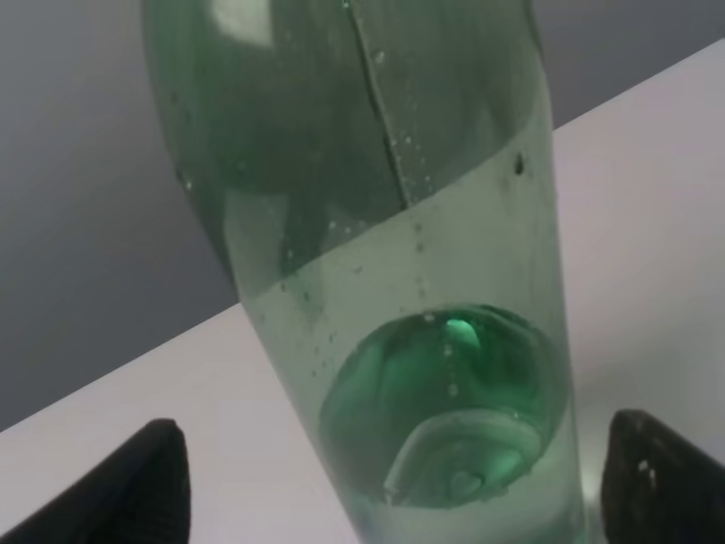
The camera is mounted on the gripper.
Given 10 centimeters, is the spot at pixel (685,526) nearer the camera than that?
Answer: yes
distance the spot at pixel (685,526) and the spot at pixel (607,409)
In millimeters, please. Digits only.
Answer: 149
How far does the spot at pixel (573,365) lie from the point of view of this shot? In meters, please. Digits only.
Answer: 0.244
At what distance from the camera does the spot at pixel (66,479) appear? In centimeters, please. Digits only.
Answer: 29.2
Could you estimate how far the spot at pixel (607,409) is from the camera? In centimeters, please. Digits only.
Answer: 22.5
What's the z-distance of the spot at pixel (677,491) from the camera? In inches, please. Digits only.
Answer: 3.3
